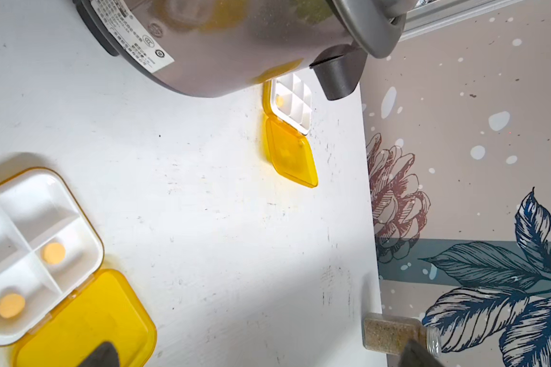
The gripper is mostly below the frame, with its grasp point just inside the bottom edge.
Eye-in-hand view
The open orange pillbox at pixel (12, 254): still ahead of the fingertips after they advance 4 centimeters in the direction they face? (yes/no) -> yes
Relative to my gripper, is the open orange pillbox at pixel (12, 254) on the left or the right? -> left
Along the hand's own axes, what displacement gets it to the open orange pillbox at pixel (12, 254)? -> 13.1 centimeters to the left, 2.8 centimeters down, 7.4 centimeters forward
